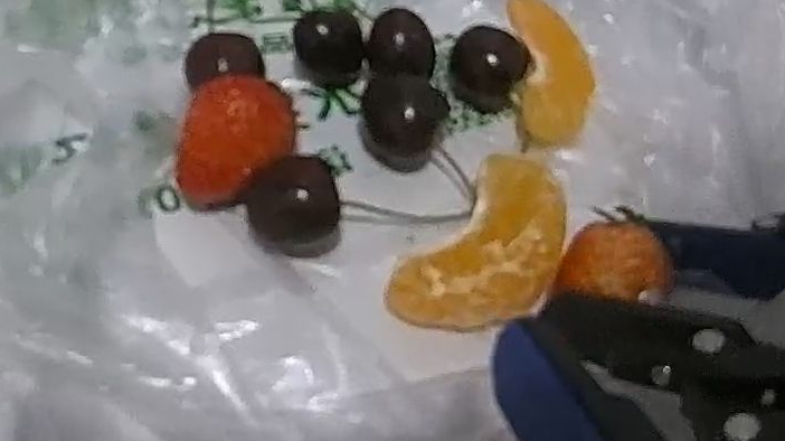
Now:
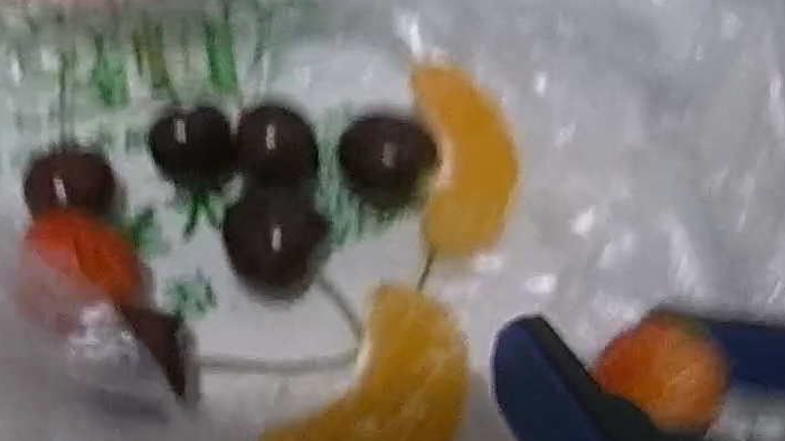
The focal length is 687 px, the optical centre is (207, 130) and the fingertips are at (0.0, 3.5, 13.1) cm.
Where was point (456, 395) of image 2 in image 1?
[561, 231]
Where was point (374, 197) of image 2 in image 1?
[476, 101]
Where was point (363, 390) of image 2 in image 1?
[484, 229]
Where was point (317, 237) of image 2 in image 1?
[441, 116]
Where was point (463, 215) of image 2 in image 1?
[552, 113]
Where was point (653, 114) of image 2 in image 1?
[697, 49]
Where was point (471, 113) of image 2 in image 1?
[556, 36]
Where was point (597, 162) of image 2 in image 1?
[655, 83]
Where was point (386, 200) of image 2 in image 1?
[486, 104]
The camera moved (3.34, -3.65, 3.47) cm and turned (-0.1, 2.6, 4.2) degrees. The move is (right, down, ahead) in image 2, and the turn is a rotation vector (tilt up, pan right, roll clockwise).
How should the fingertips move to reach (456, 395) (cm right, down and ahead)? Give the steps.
In image 1: (561, 231)
Lens distortion: too large to triangulate
Depth ≈ 13.0 cm
Right of the camera ≈ 5.2 cm
Down from the camera ≈ 5.6 cm
Offset = (right, down, depth) - fingertips = (5.2, 5.6, 13.0) - (0.0, 3.5, 13.1) = (5.2, 2.1, -0.1) cm
If I closed now, would that point be between the fingertips? no
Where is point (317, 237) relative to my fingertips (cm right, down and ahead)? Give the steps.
In image 1: (441, 116)
Lens distortion: small
Without the rotation = (441, 116) rotated by (0.1, -2.6, -4.2) degrees = (405, 99)
Parallax in y = 99 - 237 = -138 px
Pixels from centre = 99 - 130 = -31 px
Depth = (focal length · move down - pixels from centre · move ahead) / parallax = (687 · (-3.65) - (-31) · 3.47) / (-138) = (-2507.55 - (-107.57)) / (-138) = -2399.98 / (-138) = 17.4 cm
Right of the camera = (x - centre x) · depth / focal length = (317 - 207) · 17.4 / 687 = 2.8 cm
Down from the camera = (y - centre y) · depth / focal length = (237 - 130) · 17.4 / 687 = 2.7 cm
Offset = (right, down, depth) - fingertips = (2.8, 2.7, 17.4) - (0.0, 3.5, 13.1) = (2.8, -0.8, 4.3) cm
If I closed now, would that point be between the fingertips? no
